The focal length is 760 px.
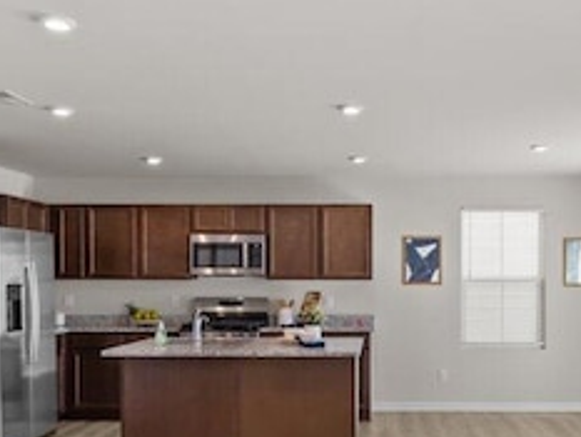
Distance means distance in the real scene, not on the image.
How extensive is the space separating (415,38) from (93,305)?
585 cm

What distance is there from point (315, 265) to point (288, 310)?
0.55 m

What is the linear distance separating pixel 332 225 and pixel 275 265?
0.73 meters

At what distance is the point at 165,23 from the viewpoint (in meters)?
3.49

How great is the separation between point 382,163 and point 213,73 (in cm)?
328

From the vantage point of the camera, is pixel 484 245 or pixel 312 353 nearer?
pixel 312 353

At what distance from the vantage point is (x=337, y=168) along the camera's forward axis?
759 cm

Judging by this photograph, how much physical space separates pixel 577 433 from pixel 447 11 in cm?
489

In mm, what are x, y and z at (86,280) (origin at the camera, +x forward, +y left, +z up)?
(8453, 2168, -697)

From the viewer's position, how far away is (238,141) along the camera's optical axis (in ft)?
20.3

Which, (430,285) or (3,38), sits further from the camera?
(430,285)

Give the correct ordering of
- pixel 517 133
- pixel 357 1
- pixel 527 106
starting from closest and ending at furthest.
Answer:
1. pixel 357 1
2. pixel 527 106
3. pixel 517 133

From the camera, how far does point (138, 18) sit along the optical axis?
11.3 ft

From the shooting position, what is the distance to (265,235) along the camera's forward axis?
801 cm

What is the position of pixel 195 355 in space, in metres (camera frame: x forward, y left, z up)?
(5.36, 0.65, -0.97)

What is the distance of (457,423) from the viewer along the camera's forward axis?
732 centimetres

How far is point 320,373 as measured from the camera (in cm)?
542

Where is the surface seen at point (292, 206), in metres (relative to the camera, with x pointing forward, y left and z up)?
(8.06, -0.05, 0.11)

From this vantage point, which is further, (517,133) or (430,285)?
(430,285)

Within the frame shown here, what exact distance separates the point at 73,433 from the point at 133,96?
3796 millimetres

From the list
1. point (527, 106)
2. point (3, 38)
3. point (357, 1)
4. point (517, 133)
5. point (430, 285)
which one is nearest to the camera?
point (357, 1)

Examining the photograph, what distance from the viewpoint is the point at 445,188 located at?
8.09 meters

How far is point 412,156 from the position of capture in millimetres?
6770
